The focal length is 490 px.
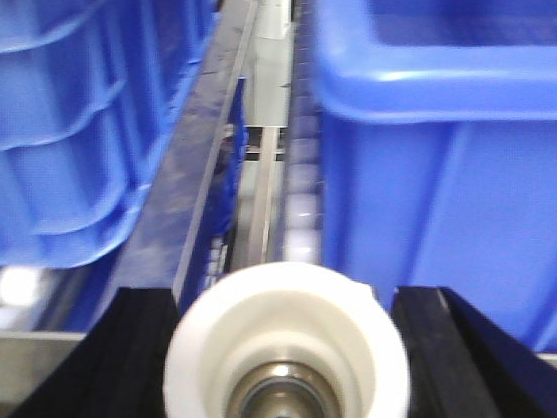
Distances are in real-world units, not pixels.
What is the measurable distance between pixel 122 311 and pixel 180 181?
0.24 metres

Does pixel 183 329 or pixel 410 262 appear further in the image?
pixel 410 262

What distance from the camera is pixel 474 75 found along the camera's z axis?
143 millimetres

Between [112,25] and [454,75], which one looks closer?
[454,75]

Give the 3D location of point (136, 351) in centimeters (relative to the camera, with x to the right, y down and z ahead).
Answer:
(-2.5, 2.5, 8.7)

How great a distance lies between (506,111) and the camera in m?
0.15

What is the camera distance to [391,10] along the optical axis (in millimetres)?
560

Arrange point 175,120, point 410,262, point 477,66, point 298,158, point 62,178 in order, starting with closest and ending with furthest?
point 477,66
point 410,262
point 62,178
point 298,158
point 175,120

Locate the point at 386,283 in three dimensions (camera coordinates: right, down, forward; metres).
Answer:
(0.049, 0.034, 0.226)

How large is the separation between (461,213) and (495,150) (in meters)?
0.03

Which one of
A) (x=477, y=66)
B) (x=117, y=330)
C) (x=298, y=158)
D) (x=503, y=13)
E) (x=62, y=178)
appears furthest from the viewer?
(x=503, y=13)

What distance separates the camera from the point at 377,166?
0.588 feet

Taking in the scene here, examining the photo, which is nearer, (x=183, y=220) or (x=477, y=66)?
(x=477, y=66)

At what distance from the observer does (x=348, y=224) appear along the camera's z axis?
0.20 m

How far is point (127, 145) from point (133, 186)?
0.086 feet

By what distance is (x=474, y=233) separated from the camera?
201 millimetres

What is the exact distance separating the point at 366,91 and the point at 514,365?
0.09m

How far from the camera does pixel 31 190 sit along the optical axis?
26.0 cm

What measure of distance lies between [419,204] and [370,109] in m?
0.06

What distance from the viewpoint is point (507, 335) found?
87 millimetres

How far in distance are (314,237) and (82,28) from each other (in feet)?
0.54

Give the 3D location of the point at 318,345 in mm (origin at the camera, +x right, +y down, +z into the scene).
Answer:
(8, 28, 104)

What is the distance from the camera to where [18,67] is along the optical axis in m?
0.21
